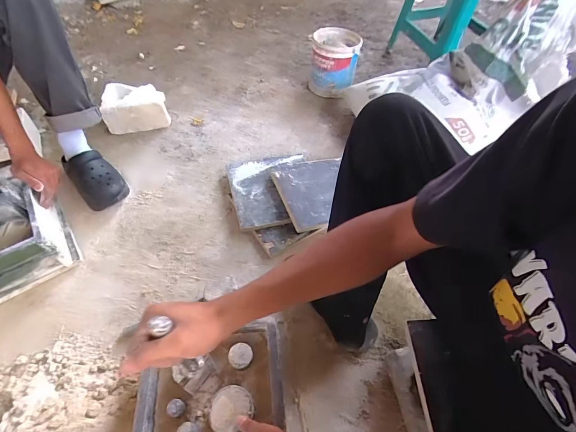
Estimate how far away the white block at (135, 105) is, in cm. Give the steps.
Edge pixels: (99, 108), (166, 109)
Real span ≈ 23.4 cm
Apparent span = √((166 - 99)² + (109 - 108)²) = 67 px
Focal length ≈ 310 px
Distance = focal length · real span / apparent span = 310 · 23.4 / 67 = 108.3 cm
